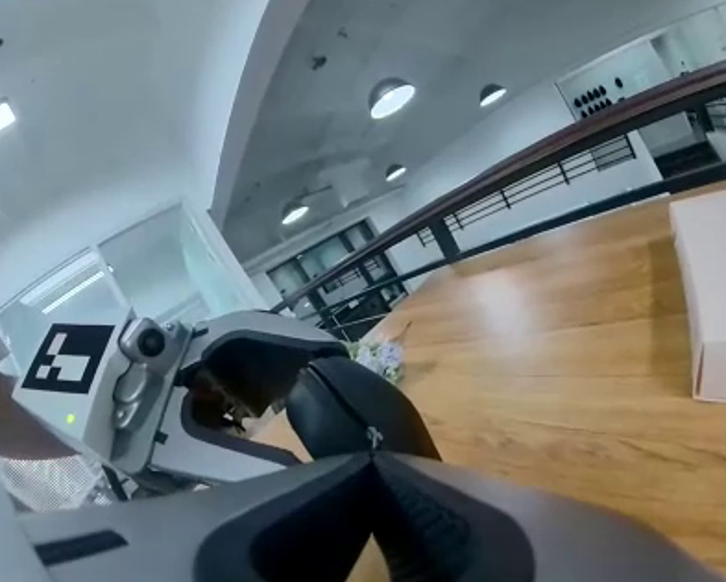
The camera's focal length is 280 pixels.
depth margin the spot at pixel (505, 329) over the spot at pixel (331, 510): 316 mm
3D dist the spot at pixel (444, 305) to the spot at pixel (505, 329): 245 mm
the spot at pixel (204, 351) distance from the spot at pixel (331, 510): 136 mm
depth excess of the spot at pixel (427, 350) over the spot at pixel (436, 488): 408 mm
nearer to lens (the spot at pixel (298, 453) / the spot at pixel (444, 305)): the spot at pixel (298, 453)
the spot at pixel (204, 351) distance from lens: 167 mm
